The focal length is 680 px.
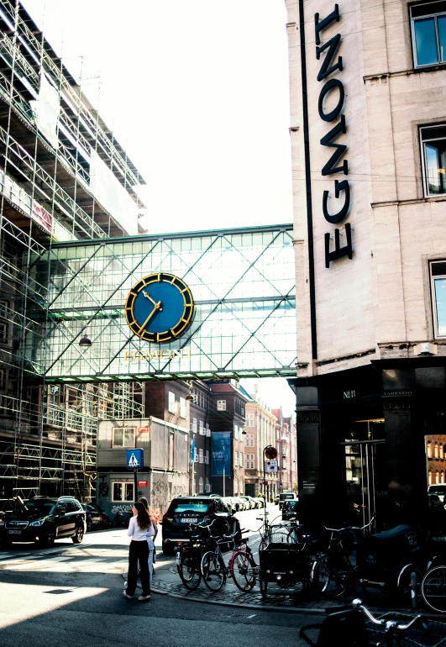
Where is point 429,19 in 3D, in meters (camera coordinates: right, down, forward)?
(5.40, -7.93, 17.73)

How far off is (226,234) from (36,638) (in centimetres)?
2560

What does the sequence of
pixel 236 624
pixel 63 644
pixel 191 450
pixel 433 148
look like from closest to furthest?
pixel 63 644, pixel 236 624, pixel 433 148, pixel 191 450

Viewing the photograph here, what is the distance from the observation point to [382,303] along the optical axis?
16.1 m

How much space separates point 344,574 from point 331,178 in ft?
35.7

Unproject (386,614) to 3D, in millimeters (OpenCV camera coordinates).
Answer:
(1325, 2355, 5496)

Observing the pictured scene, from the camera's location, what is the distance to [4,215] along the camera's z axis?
34062 mm

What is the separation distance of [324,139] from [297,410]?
767 cm

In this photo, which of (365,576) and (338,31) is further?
(338,31)

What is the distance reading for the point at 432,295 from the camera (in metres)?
16.0

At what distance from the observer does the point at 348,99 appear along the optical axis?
60.9ft

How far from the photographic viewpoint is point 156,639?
349 inches

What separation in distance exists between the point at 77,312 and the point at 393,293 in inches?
811

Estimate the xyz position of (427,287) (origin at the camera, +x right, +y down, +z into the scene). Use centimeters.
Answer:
(480, -84, 1597)

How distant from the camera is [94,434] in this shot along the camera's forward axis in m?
45.2

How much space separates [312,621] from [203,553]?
3.76 metres

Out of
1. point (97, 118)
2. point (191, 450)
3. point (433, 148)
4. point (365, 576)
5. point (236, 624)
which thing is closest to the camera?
point (236, 624)

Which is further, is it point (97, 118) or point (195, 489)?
point (195, 489)

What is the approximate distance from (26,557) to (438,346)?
12.8 m

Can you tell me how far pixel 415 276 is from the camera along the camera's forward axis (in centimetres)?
1605

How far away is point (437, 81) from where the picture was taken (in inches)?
670

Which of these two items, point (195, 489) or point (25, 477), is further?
point (195, 489)

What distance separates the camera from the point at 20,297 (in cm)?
3347
